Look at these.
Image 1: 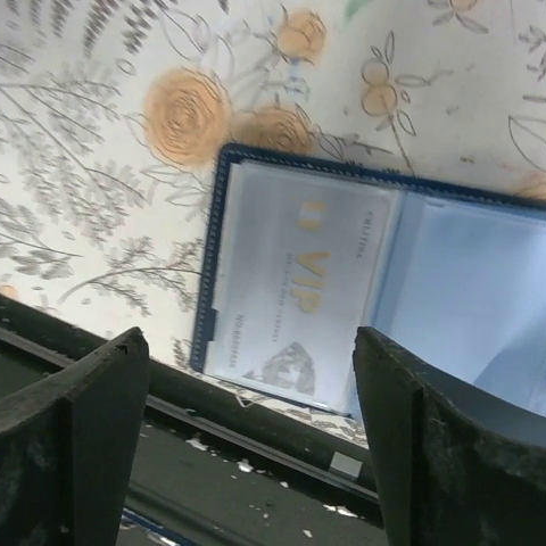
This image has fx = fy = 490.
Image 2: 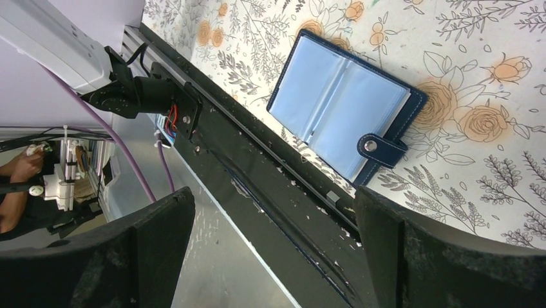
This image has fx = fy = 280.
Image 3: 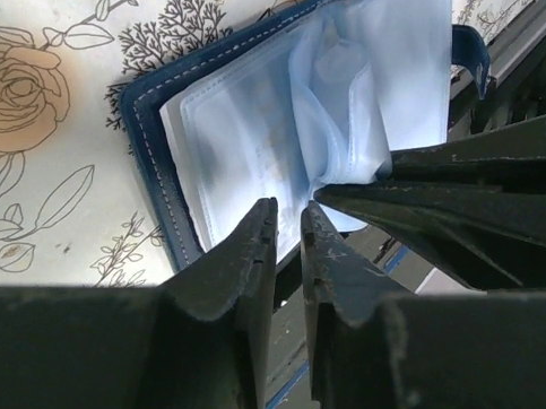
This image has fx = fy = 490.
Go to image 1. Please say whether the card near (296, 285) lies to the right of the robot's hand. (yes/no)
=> yes
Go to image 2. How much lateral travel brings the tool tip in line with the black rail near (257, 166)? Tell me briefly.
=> About 2.4 cm to the left, I think.
